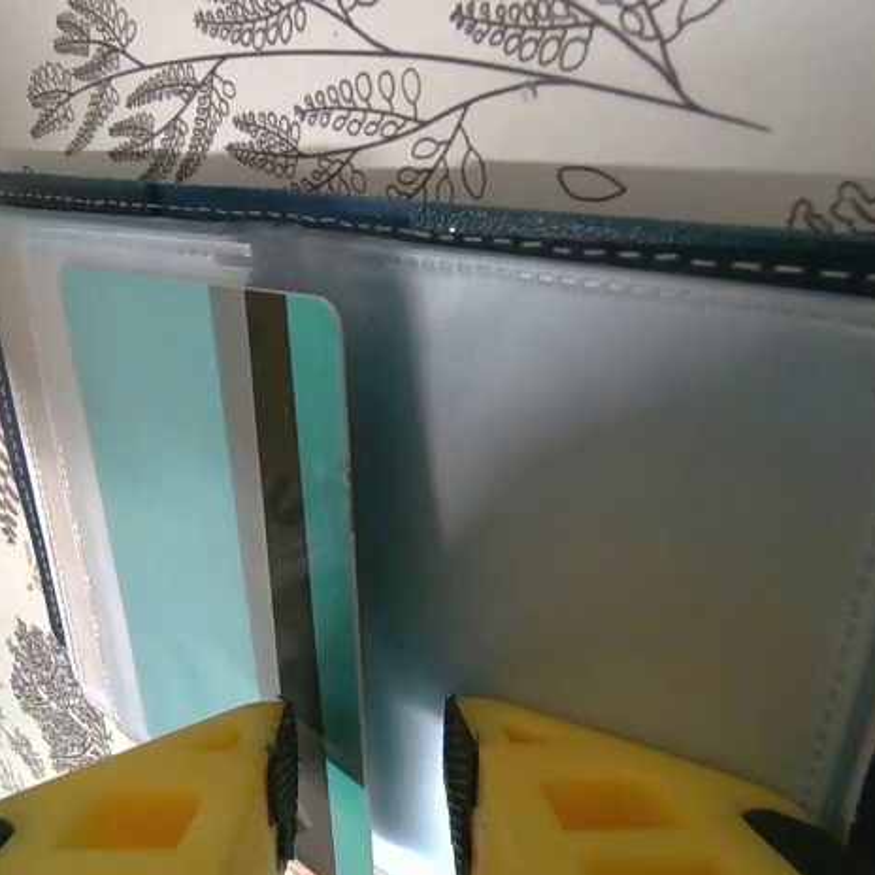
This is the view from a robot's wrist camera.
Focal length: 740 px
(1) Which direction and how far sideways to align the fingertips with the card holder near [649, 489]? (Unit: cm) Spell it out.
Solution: Right by three centimetres.
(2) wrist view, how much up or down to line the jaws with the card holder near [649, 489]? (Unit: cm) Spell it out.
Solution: Up by four centimetres.
